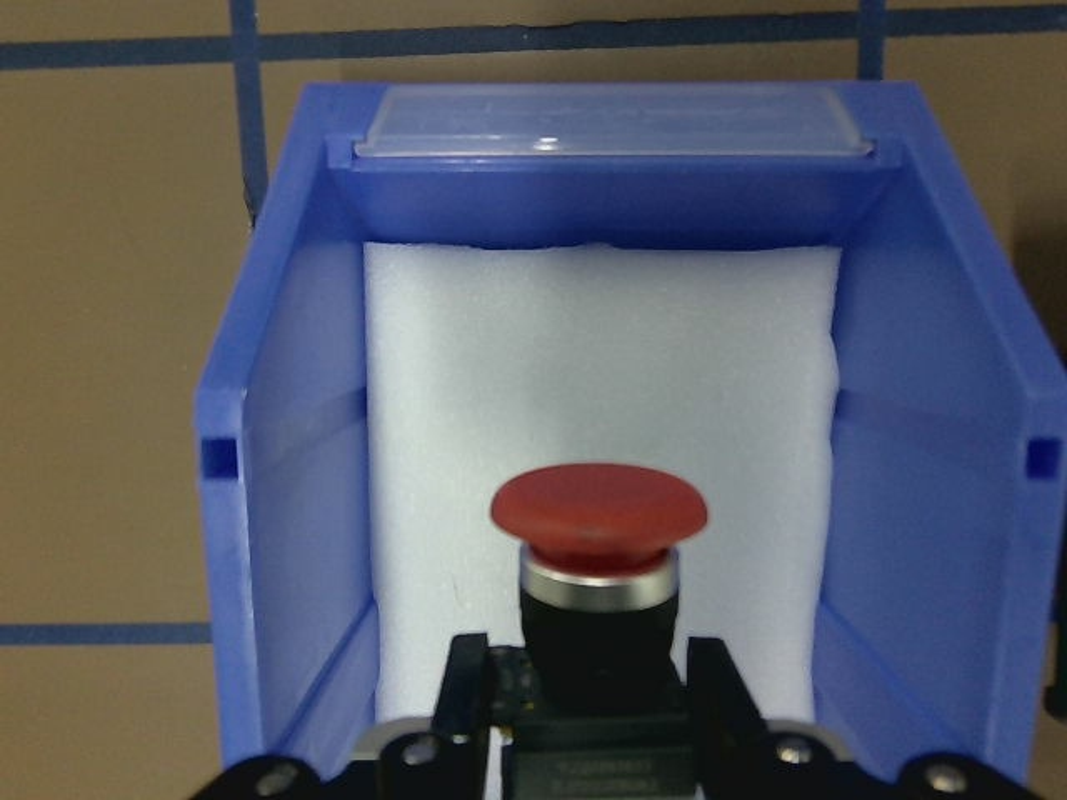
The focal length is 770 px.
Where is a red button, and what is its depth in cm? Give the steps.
Pixel: (591, 517)
Edge pixels: (494, 519), (707, 519)
Apparent size = 707 - 494 = 213 px
Physical size ≈ 3.9 cm
Depth = focal length · physical size / apparent size = 770 · 3.9 / 213 = 14.1 cm
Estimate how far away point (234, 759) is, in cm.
19.2
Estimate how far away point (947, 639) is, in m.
0.21
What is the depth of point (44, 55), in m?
0.30
